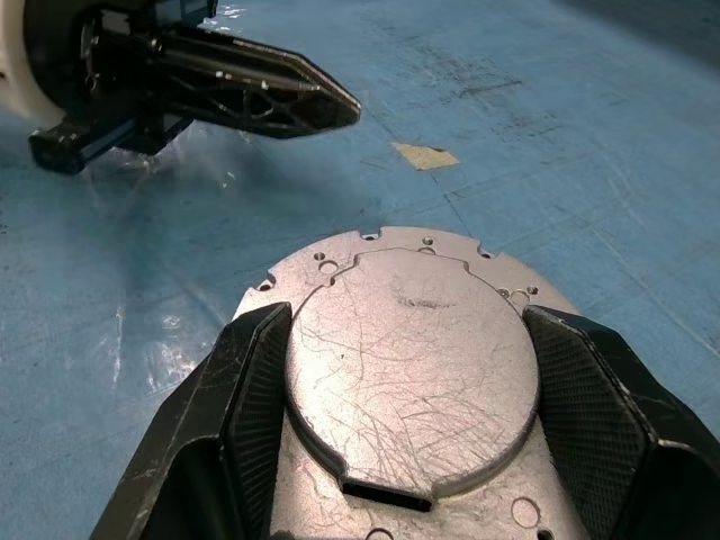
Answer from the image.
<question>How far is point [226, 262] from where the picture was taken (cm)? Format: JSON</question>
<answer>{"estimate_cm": 17.0}</answer>
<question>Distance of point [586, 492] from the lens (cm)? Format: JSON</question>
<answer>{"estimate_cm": 7.4}</answer>
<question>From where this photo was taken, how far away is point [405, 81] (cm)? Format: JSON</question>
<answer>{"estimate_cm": 28.4}</answer>
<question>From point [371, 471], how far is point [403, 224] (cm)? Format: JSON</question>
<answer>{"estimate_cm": 12.9}</answer>
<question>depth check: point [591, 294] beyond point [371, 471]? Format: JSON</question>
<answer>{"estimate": true}</answer>
